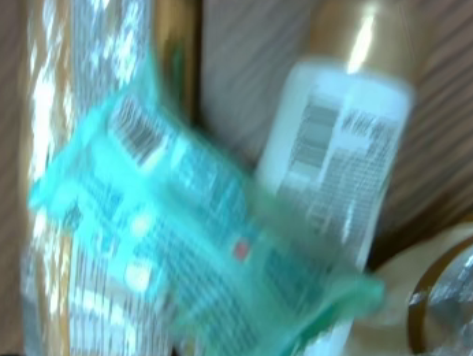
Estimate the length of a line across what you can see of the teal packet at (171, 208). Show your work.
Physical size: about 12.0 cm
Opposite edges: (85, 118), (303, 347)
Size in pixels = sqrt((303 - 85)^2 + (347 - 118)^2) = 316 px
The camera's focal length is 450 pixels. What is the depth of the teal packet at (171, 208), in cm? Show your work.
Depth = focal length * physical size / size in pixels = 450 * 12.0 / 316 = 17.1 cm
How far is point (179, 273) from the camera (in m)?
0.169
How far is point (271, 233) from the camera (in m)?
0.150
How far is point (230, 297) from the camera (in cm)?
16.2
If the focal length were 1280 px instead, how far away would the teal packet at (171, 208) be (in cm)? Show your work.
Depth = focal length * physical size / size in pixels = 1280 * 12.0 / 316 = 48.6 cm
